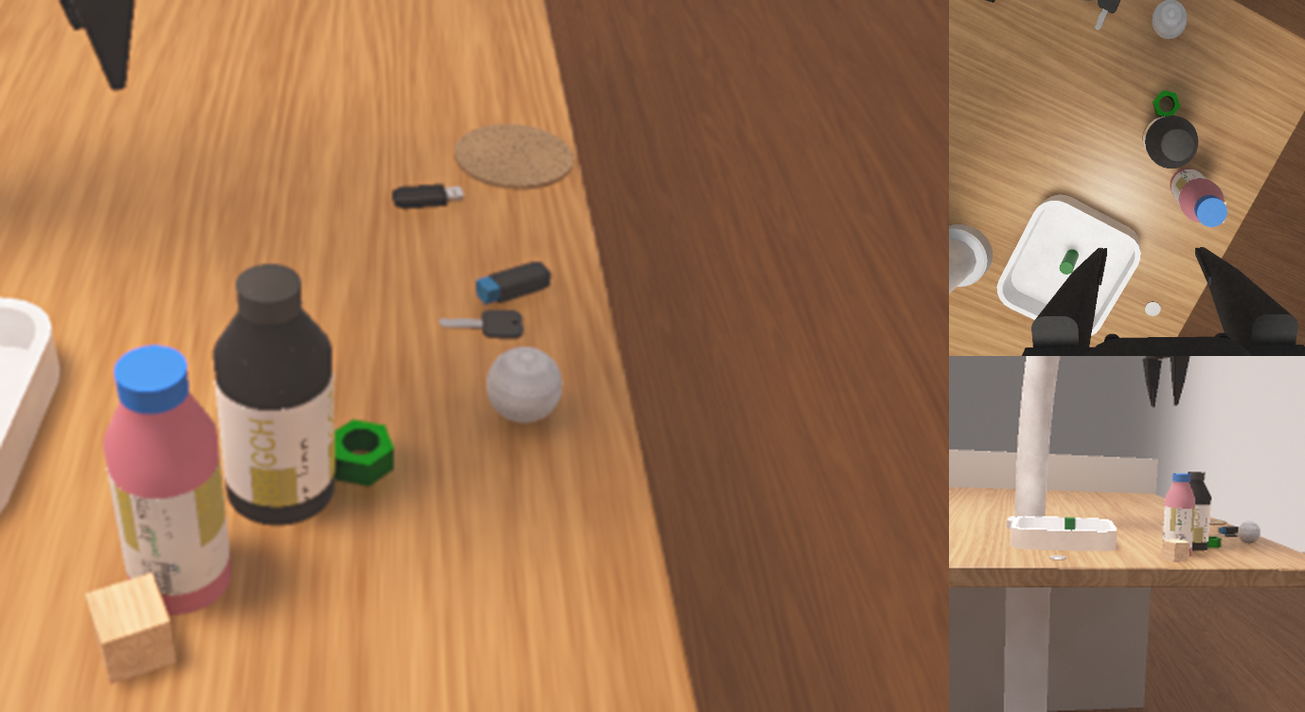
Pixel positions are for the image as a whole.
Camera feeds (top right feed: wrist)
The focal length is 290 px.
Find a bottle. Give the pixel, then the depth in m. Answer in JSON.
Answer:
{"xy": [1170, 142], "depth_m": 0.270}

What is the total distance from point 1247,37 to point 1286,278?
1348 millimetres

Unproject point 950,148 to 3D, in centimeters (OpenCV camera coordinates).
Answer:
(-24.5, -4.0, 41.2)

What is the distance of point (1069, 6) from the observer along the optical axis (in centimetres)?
37.4

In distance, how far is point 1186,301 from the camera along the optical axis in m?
0.45

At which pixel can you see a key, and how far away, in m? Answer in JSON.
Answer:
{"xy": [1106, 8], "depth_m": 0.371}

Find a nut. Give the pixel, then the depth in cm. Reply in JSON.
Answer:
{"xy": [1173, 99], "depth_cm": 37.7}

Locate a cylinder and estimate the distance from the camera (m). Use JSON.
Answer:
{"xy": [1069, 261], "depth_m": 0.396}

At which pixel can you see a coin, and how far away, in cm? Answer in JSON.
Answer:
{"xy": [1153, 308], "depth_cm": 45.0}

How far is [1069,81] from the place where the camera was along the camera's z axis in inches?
15.42

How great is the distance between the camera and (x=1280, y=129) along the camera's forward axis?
397mm

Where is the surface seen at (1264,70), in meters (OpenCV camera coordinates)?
(0.186, -0.145, 0.384)

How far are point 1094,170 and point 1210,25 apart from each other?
0.25m

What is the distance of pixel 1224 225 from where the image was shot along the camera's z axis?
0.42 metres

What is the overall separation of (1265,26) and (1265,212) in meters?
1.10

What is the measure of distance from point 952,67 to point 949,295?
335mm

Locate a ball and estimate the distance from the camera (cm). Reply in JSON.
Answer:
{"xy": [1169, 19], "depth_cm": 33.6}

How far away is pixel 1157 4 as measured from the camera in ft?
1.22

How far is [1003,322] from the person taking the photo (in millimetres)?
461

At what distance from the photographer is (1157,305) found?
449mm
